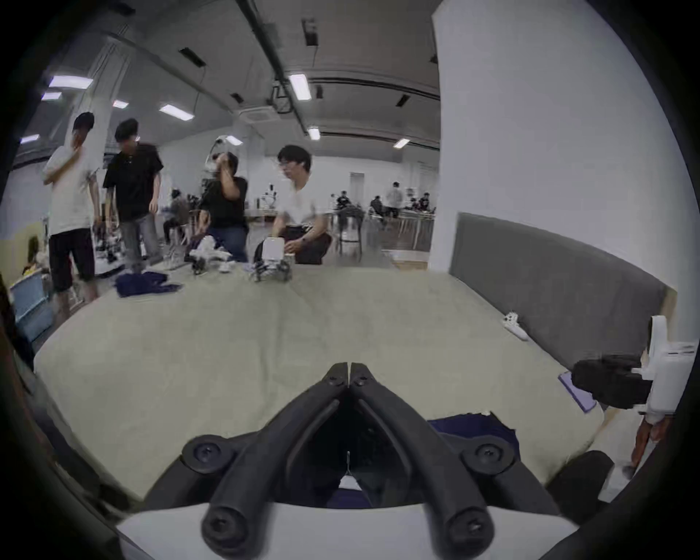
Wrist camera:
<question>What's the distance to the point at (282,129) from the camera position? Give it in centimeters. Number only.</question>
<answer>672.3</answer>
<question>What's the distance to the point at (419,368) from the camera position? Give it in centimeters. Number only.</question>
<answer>45.6</answer>
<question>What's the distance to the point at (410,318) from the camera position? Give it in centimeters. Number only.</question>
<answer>66.8</answer>
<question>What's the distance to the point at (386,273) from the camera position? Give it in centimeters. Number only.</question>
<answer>109.8</answer>
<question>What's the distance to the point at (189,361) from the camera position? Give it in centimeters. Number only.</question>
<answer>38.3</answer>
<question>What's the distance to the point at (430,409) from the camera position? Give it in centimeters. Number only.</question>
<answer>34.2</answer>
